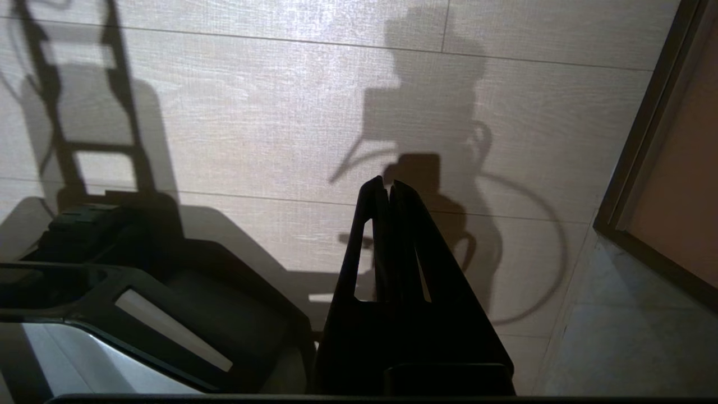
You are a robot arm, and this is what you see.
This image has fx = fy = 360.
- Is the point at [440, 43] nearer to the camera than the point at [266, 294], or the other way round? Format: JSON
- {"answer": "point at [440, 43]"}
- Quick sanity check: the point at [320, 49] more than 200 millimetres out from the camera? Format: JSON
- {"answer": true}
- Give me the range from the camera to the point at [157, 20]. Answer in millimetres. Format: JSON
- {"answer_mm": 408}
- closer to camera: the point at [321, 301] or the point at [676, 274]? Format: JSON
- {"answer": "point at [676, 274]"}
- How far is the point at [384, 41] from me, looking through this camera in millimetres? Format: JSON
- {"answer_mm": 414}
